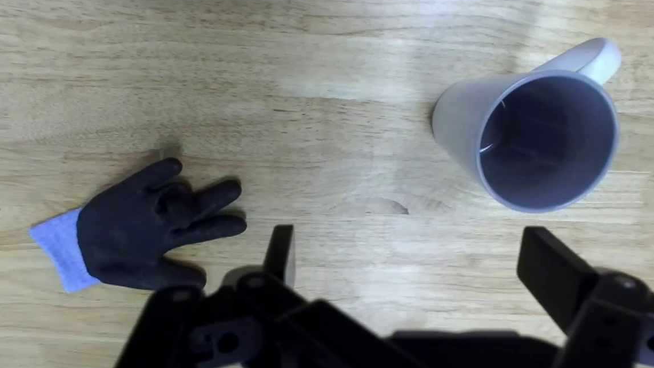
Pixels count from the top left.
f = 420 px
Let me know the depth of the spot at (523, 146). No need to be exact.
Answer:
~0.33 m
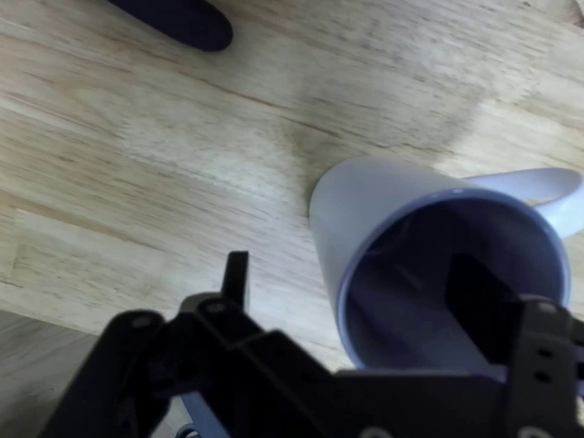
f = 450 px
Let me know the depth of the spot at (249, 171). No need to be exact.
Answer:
~0.27 m
